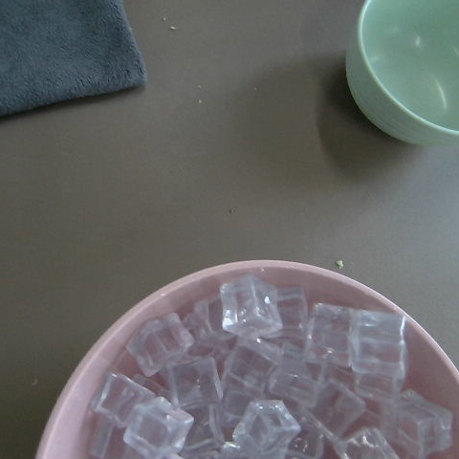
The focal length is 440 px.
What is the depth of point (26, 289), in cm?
28.2
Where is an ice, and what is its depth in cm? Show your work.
Pixel: (163, 339)
Edges: (135, 358), (183, 326)
Size in the image = √((183 − 135)² + (358 − 326)²) = 58 px
Real size ≈ 2.9 cm
Distance = focal length × real size ÷ size in the image = 440 × 2.9 ÷ 58 = 22.0 cm
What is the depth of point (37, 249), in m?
0.290
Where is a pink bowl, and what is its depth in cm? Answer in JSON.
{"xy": [433, 377], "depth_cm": 21.1}
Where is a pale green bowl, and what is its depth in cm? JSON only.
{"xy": [410, 59], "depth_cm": 35.8}
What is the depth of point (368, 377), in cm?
21.4
